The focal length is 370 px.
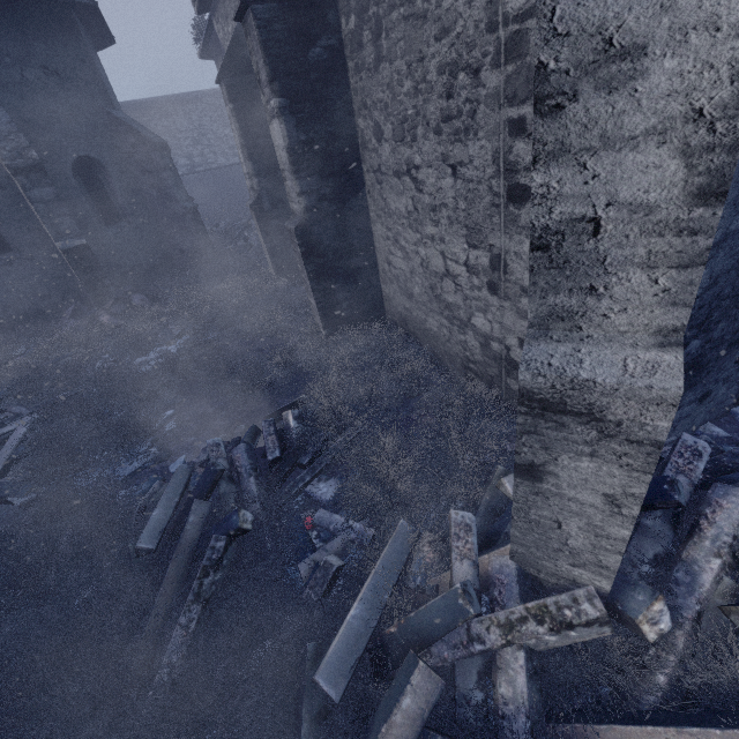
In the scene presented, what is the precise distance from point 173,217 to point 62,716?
12.9 meters

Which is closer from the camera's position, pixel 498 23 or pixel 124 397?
pixel 498 23

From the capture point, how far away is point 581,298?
62.8 inches

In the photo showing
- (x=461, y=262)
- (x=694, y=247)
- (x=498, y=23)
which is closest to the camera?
(x=694, y=247)

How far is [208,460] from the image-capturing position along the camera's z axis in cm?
446

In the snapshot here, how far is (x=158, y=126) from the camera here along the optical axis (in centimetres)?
3316

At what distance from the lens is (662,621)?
2.24 metres

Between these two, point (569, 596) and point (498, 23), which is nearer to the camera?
point (569, 596)

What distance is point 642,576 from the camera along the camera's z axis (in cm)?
256

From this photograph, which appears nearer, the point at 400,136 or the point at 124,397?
the point at 400,136

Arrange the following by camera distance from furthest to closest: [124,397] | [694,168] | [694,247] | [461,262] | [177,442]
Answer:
[124,397] > [177,442] > [461,262] > [694,247] > [694,168]

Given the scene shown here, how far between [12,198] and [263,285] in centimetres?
656

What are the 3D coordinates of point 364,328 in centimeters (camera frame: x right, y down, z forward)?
(-9, -72, 648)

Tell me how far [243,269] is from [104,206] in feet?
14.2

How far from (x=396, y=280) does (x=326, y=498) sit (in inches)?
138

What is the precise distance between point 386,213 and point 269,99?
6.80 ft

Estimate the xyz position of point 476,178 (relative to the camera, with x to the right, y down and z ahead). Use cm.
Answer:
(102, -182, 351)

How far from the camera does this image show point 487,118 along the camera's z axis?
313cm

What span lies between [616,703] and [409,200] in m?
4.96

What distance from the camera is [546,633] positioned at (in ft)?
7.54

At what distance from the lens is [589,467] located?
6.09 feet

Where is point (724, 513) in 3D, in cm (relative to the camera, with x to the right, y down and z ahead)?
(260, 105, 271)

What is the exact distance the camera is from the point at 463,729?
220 cm
